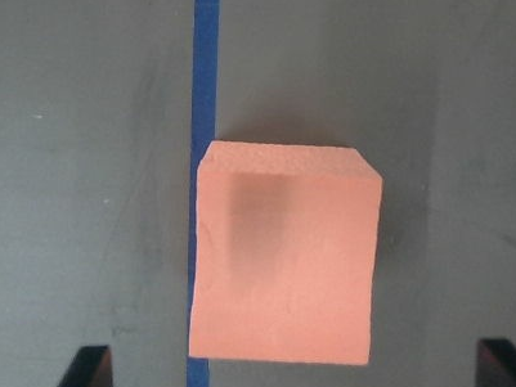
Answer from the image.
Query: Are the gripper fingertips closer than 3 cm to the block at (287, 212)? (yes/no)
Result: No.
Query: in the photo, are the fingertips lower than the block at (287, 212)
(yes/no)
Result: Yes.
